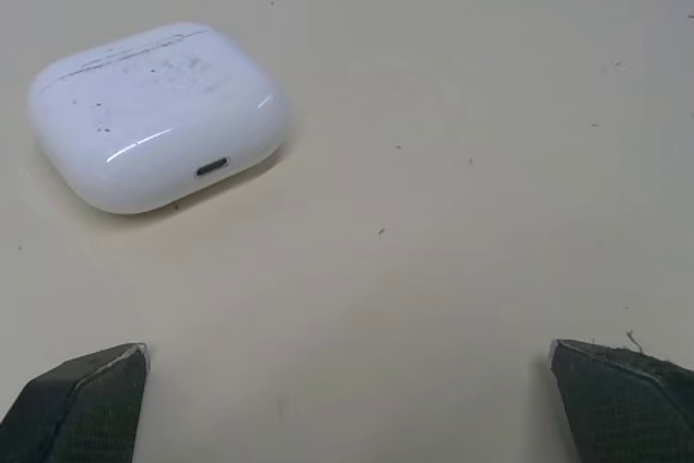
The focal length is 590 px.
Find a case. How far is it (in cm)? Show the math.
Pixel: (158, 113)
Edge pixels: (45, 155), (272, 79)
Span in pixels = sqrt((272 - 45)^2 + (155 - 79)^2) = 239 px
True span ≈ 5.0 cm
Distance = focal length * true span / span in pixels = 590 * 5.0 / 239 = 12.3 cm
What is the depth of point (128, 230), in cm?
12.4
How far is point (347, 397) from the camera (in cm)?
10.4
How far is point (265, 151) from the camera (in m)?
0.129
